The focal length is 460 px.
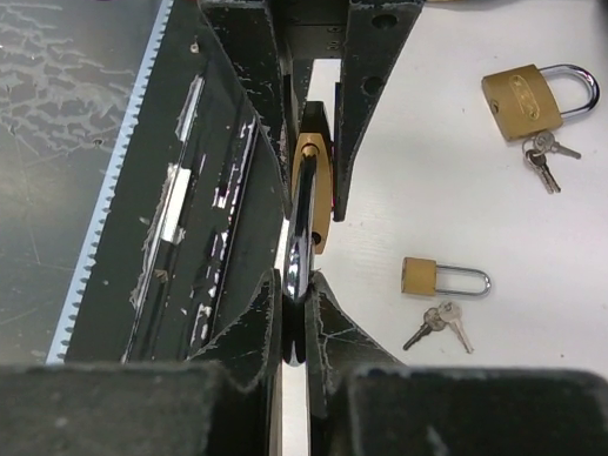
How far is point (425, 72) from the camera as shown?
0.44 meters

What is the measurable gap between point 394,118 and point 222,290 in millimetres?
224

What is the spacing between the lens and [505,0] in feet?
1.52

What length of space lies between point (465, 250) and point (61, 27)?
46.1 centimetres

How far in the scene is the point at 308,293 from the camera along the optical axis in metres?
0.12

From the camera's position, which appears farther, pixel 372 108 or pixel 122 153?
pixel 122 153

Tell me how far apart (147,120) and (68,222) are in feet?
0.39

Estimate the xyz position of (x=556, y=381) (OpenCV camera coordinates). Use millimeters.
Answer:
(19, 12, 34)

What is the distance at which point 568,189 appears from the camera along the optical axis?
0.40 m

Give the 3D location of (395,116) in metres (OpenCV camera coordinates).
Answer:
(0.086, -0.105, 0.432)

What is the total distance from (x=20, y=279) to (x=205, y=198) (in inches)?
6.91

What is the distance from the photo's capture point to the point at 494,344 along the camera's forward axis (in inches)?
14.52

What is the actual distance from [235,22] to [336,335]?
0.331 ft

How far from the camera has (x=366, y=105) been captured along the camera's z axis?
0.17m

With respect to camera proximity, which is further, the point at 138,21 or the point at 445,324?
the point at 138,21

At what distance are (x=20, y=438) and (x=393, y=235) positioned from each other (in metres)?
0.38

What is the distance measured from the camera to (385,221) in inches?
15.85

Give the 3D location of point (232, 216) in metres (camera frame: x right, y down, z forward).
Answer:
(-0.064, -0.010, 0.409)

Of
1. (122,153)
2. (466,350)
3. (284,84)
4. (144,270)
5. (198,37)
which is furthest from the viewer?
(198,37)

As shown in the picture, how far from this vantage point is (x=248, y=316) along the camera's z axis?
0.337 ft

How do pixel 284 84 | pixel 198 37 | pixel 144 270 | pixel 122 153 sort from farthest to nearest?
pixel 198 37 > pixel 122 153 > pixel 144 270 > pixel 284 84

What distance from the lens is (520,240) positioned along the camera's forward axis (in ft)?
1.29

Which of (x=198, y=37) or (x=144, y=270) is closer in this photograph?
(x=144, y=270)
